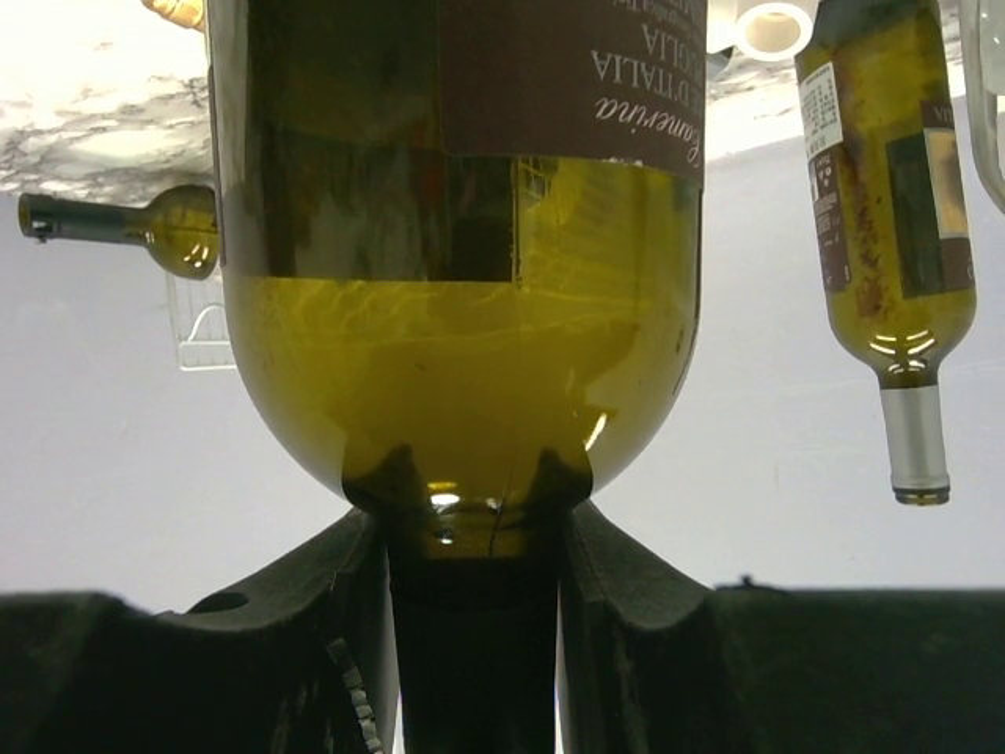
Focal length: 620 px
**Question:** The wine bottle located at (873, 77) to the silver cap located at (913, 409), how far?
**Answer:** 18.5 centimeters

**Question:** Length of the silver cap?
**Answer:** 6.8 centimeters

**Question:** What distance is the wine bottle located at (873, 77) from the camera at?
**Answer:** 33.1 centimeters

